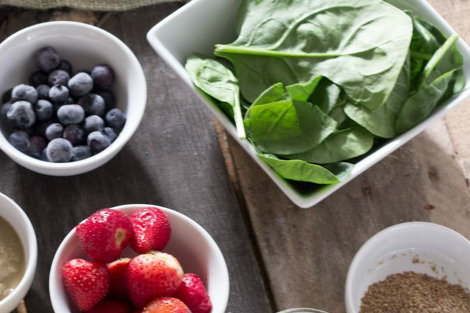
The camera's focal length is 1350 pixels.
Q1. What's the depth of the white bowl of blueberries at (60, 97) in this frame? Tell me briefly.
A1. It's about 86.0 centimetres away.

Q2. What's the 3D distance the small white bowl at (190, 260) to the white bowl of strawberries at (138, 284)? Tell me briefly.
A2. That's roughly 5.8 centimetres.

